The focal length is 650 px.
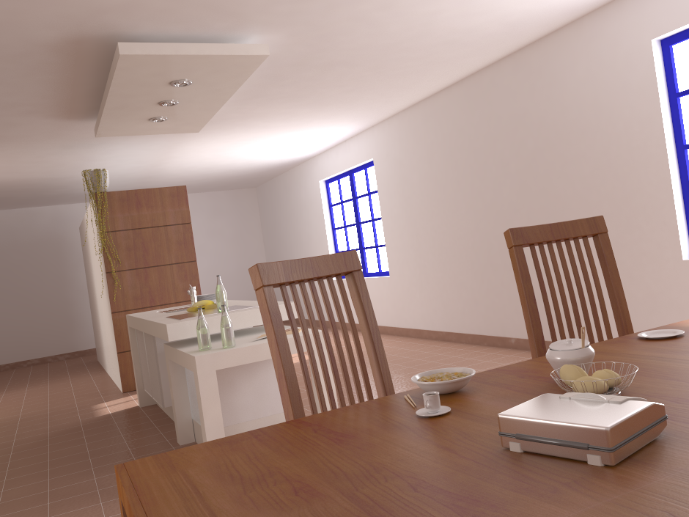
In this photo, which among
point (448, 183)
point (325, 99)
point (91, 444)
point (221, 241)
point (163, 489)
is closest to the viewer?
point (163, 489)

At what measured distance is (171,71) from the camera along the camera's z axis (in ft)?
13.6

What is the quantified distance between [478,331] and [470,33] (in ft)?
9.44

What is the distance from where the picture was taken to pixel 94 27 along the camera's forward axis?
11.9ft

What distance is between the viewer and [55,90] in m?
4.66

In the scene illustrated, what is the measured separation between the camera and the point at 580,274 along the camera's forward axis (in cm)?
497

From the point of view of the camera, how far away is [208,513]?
2.86ft

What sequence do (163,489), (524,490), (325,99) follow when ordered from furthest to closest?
(325,99), (163,489), (524,490)

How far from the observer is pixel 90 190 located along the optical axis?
6487 mm

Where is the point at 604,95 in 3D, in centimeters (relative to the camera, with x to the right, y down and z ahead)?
(183, -115, 453)

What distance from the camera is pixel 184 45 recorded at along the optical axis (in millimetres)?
3860

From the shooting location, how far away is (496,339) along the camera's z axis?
602 centimetres

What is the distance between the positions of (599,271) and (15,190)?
291 inches

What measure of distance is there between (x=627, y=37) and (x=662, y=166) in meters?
0.91

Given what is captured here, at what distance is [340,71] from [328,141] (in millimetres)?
3123

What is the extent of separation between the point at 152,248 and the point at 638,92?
4.69 meters

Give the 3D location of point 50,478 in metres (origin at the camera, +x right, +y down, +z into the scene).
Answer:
(-1.71, 1.28, 3.83)

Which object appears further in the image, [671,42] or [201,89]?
[201,89]

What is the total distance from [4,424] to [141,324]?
2.00m

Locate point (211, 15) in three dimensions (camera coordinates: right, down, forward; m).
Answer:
(-0.75, -1.38, 3.68)

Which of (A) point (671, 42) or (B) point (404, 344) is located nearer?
(A) point (671, 42)

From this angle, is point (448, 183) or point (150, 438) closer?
point (150, 438)

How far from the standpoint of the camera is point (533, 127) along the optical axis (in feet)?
17.1
